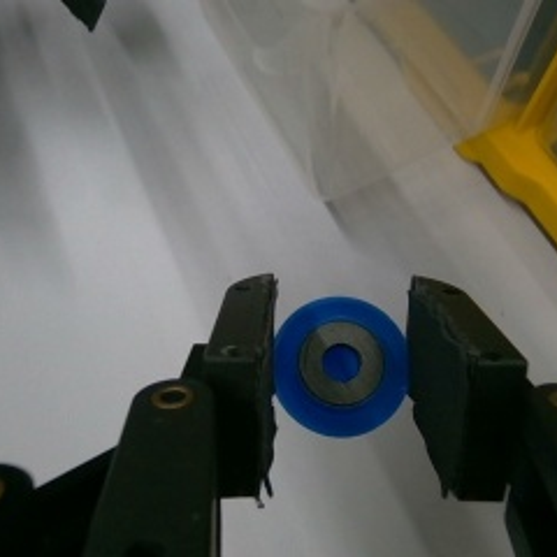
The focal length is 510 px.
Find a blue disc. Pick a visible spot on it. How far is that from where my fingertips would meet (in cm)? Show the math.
Where the fingertips would meet: at (331, 317), depth ≈ 11.2 cm
Blue disc: at (335, 418), depth ≈ 8.7 cm
Ahead = object depth − fingertip depth = 8.7 − 11.2 = -2.5 cm
Right of the fingertips ≈ -0.1 cm
Down from the fingertips ≈ 1.6 cm
Distance = √(ahead² + right² + down²) = √((-2.5)² + (-0.1)² + 1.6²) = 3.0 cm
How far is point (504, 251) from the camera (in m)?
0.199
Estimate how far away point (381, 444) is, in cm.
17.2
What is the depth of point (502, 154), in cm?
19.1
